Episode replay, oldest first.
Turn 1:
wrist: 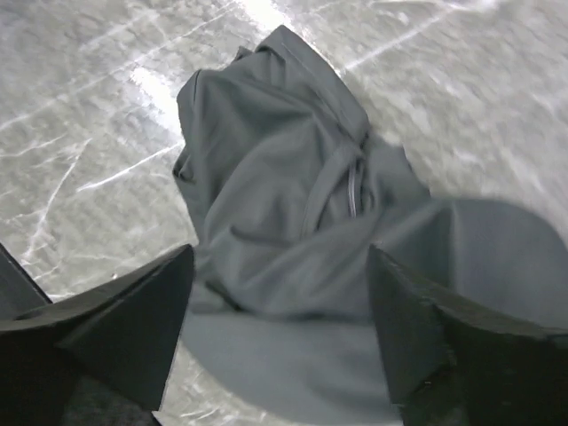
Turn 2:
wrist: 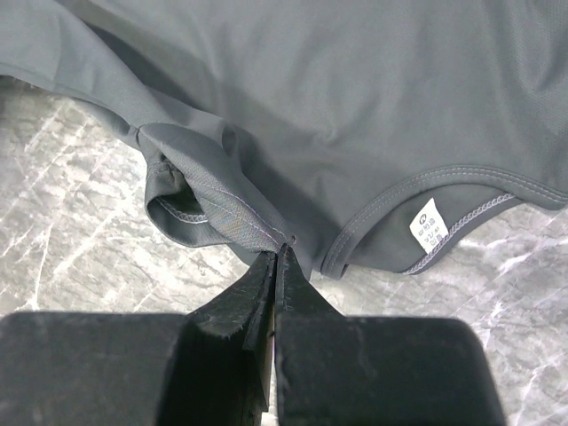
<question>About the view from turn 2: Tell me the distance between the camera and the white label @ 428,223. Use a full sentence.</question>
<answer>The photo places the white label @ 428,223 at a depth of 23.1 cm.</answer>
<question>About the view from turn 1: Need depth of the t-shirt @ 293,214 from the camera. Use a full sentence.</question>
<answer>Along the camera's viewing axis, the t-shirt @ 293,214 is 24.1 cm out.</answer>
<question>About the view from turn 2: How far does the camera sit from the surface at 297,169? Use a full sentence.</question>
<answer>Looking through the camera, the surface at 297,169 is about 25.1 cm away.</answer>
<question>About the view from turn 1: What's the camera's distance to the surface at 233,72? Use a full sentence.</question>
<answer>Relative to the camera, the surface at 233,72 sits at a depth of 23.0 cm.</answer>
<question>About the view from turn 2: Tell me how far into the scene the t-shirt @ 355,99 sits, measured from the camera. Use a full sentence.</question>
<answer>In camera coordinates, the t-shirt @ 355,99 has a depth of 23.6 cm.</answer>
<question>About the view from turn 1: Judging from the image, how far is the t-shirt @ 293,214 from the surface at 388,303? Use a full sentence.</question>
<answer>The direct distance between the t-shirt @ 293,214 and the surface at 388,303 works out to 13.5 cm.</answer>
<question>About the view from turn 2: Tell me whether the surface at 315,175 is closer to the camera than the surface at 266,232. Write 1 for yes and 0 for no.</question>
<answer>0</answer>
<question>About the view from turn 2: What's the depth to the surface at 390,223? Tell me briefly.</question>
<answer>The surface at 390,223 is at a depth of 23.8 cm.</answer>
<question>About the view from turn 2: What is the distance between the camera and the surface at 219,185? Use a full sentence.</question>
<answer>The photo places the surface at 219,185 at a depth of 17.0 cm.</answer>
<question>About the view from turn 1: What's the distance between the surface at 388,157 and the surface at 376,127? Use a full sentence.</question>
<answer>The straight-line distance between the surface at 388,157 and the surface at 376,127 is 3.7 cm.</answer>
